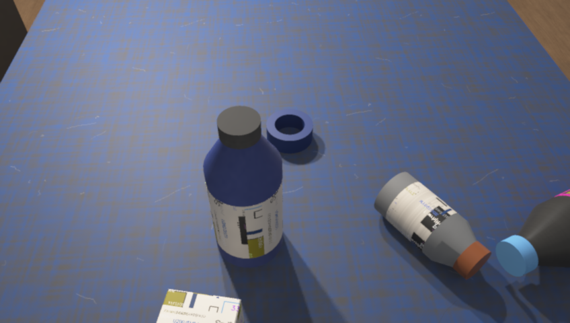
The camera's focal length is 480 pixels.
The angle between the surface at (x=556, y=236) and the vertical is 60°.
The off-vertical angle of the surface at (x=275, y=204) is 0°.
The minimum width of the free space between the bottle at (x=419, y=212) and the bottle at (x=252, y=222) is 0.085 meters.
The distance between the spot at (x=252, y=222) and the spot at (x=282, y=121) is 0.184 meters.
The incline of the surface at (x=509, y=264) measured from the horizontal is 90°.
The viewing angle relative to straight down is 43°.
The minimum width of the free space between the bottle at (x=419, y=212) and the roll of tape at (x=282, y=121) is 0.107 meters.
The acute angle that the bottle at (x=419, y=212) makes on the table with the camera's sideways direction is 53°.
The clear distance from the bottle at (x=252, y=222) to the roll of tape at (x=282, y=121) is 0.081 meters.
